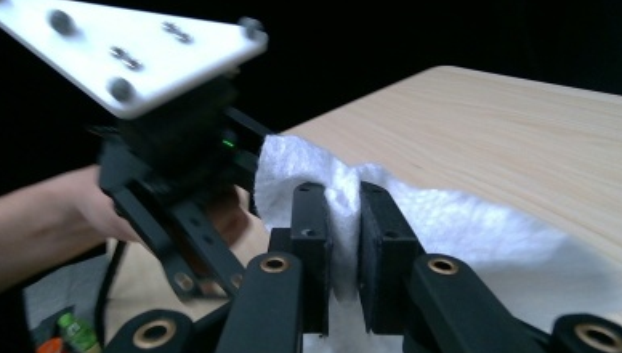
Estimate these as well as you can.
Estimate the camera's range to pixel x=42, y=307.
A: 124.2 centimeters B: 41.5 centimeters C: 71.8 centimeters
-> A
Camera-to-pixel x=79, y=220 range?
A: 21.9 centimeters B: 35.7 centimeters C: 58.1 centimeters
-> A
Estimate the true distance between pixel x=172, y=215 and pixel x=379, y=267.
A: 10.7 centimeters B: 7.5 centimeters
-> A
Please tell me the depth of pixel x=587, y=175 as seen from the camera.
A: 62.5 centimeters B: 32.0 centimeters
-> B
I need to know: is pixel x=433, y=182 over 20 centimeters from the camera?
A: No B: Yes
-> B
